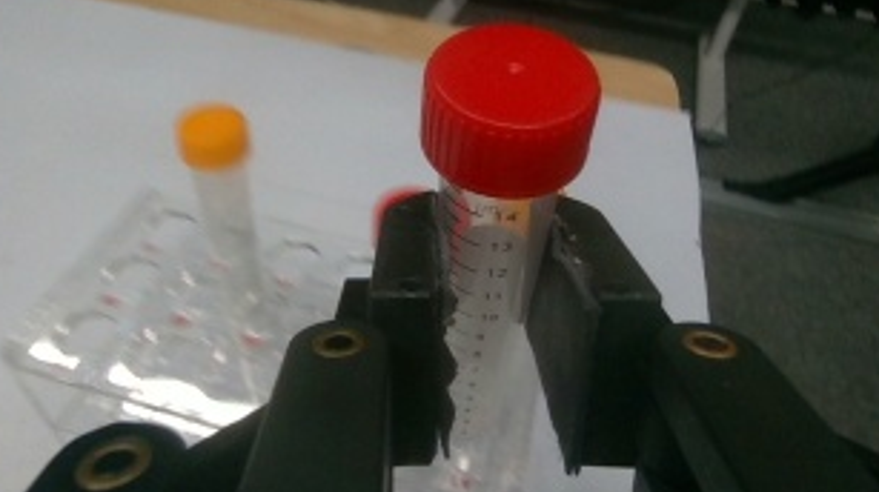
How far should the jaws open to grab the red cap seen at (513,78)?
0.7 in

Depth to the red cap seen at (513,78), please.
2.6 in

